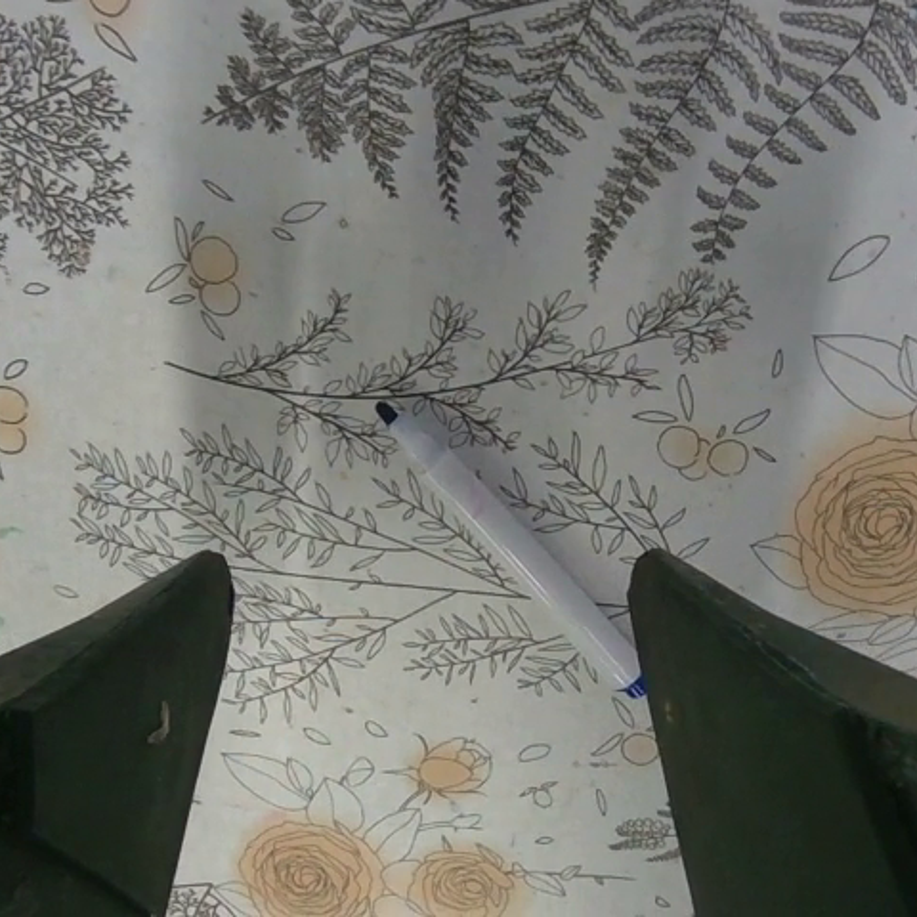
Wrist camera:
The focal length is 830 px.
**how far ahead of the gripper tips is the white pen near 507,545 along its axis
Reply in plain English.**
Approx. 2.0 cm.

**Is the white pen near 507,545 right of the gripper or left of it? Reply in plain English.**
Right!

